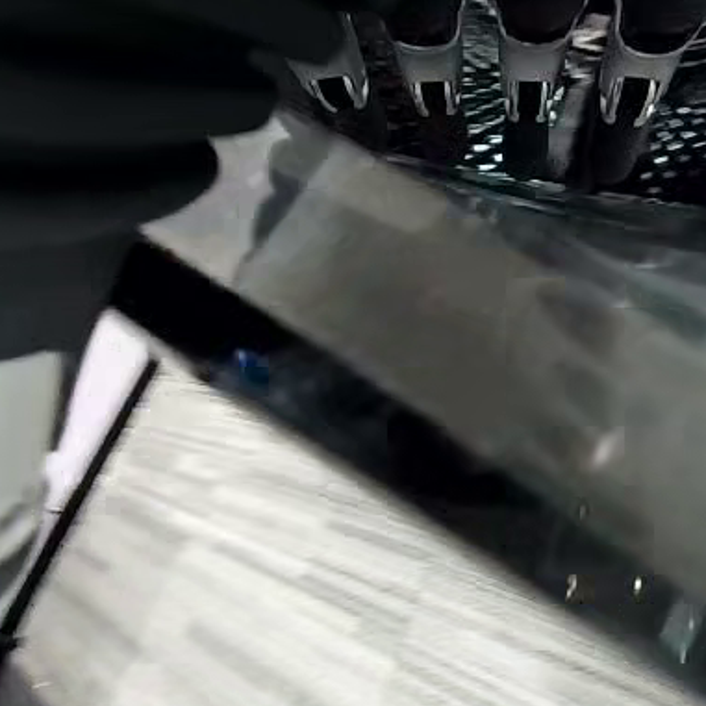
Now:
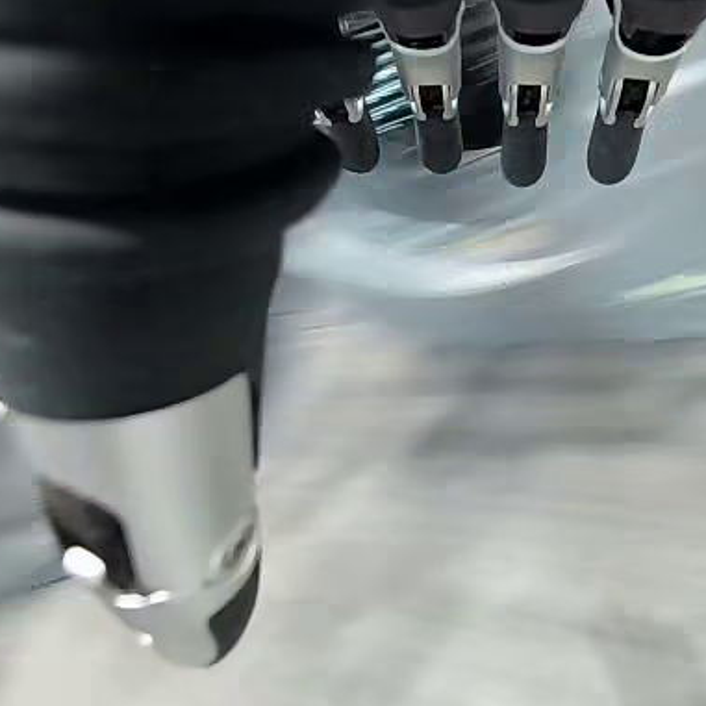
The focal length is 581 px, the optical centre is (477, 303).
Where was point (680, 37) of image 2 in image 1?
on the gripper
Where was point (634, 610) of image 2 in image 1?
out of view
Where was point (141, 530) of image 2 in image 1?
moved
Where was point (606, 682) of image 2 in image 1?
out of view
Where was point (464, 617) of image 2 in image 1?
out of view
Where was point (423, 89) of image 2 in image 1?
on the gripper
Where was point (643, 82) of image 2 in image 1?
on the gripper
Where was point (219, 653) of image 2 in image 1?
on the gripper
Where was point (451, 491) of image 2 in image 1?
hidden
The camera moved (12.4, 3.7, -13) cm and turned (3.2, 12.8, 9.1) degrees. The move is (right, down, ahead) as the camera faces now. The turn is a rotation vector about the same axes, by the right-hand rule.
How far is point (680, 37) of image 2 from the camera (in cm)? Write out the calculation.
In image 1: it moves with the camera, so can't triangulate
Depth by eye ≈ 11.2 cm
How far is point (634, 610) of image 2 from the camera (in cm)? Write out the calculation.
In image 1: out of view, so can't triangulate
Depth by eye ≈ 54.4 cm
